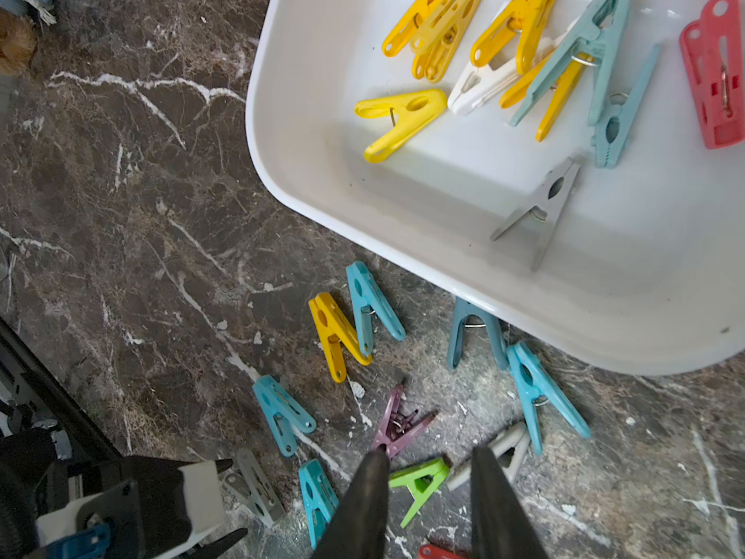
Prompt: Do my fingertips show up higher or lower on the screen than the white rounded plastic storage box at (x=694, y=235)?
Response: Lower

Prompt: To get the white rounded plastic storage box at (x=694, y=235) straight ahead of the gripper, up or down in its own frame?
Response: up

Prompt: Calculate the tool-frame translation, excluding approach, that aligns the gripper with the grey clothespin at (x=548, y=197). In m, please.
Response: 0.064 right and 0.031 up

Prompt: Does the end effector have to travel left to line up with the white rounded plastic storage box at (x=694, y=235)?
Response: Nope

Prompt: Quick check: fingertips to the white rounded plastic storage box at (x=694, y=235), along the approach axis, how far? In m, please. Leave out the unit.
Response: 0.097

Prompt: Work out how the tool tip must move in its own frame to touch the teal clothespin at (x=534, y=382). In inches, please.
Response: 2.2 right, 2.0 down and 3.3 forward

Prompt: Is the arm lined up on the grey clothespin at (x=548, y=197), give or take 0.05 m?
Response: Nope

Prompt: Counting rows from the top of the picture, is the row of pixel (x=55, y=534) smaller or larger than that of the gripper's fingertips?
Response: Larger

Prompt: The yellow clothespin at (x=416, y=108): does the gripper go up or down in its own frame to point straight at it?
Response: up

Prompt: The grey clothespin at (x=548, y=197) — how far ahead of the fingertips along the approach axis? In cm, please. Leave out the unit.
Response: 12.7

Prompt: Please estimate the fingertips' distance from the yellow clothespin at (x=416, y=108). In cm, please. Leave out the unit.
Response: 18.1

